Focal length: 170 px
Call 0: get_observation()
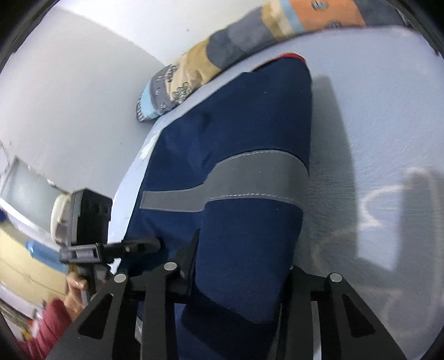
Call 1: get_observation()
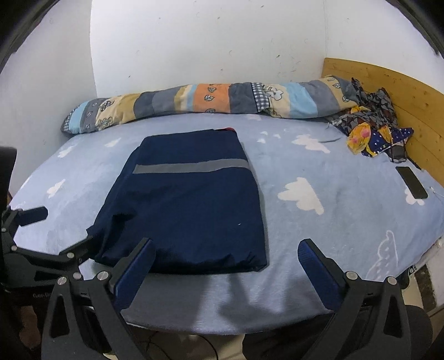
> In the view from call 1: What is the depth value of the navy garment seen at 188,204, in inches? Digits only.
9.5
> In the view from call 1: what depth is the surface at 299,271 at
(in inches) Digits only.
7.8
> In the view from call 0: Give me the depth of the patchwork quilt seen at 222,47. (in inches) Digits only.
14.7
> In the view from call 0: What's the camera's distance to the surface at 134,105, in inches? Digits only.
32.6
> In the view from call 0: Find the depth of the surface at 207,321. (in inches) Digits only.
2.5
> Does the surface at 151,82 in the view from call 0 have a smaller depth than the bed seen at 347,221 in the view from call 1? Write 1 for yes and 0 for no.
0
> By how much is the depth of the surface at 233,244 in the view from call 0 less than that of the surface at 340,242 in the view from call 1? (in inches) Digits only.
5.5
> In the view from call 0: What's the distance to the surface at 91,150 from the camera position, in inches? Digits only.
26.3
